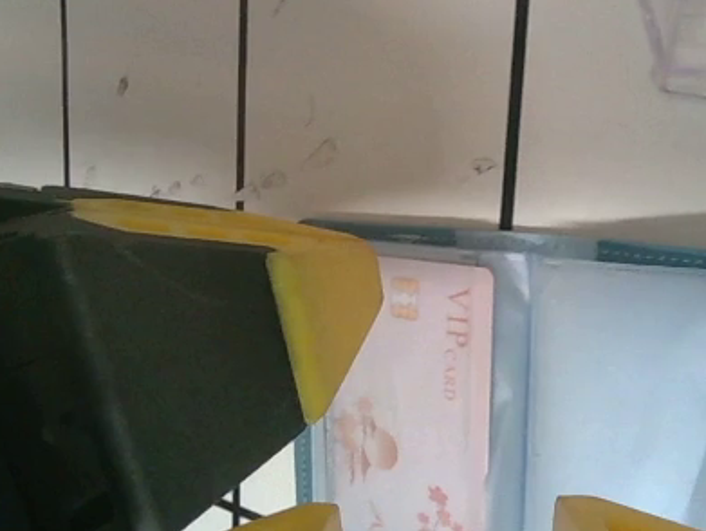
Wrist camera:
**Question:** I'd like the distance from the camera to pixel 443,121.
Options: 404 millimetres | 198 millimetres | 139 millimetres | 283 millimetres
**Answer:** 198 millimetres

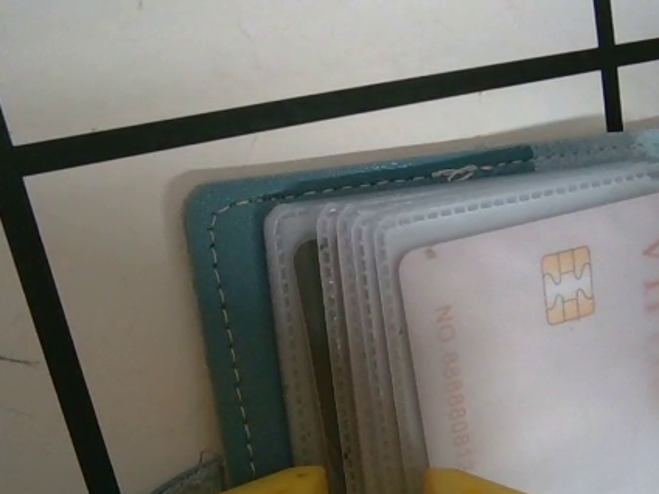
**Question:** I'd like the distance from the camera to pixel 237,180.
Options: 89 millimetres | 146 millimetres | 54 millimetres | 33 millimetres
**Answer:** 89 millimetres

